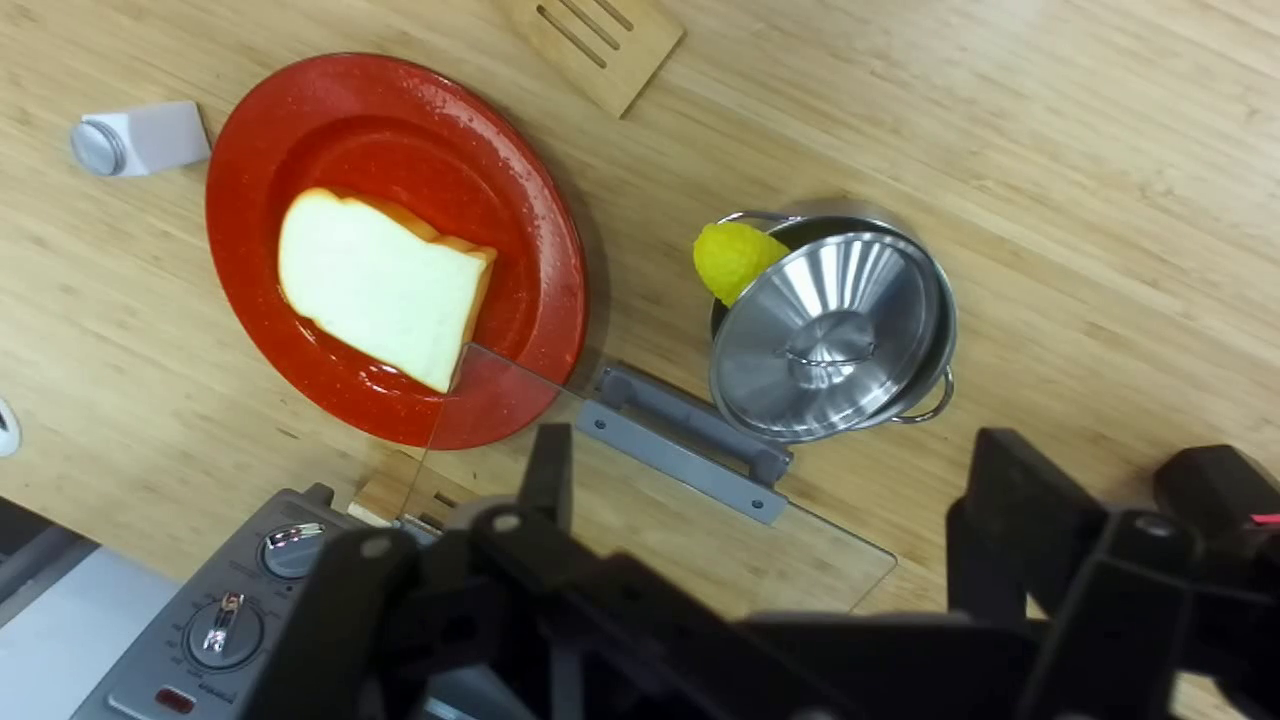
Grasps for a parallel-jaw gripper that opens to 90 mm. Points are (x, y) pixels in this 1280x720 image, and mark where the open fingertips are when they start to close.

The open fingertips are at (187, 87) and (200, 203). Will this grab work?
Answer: No

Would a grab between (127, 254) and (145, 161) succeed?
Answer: No

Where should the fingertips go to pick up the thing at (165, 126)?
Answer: [[115, 90], [166, 188]]

